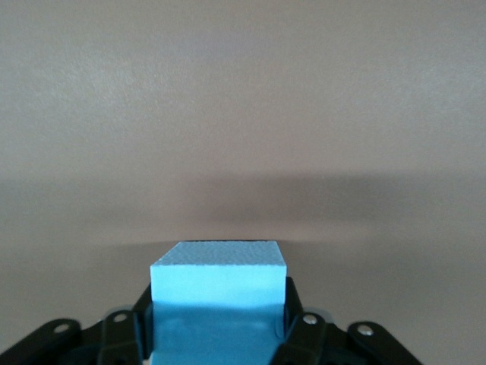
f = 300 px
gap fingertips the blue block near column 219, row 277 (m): 0.039
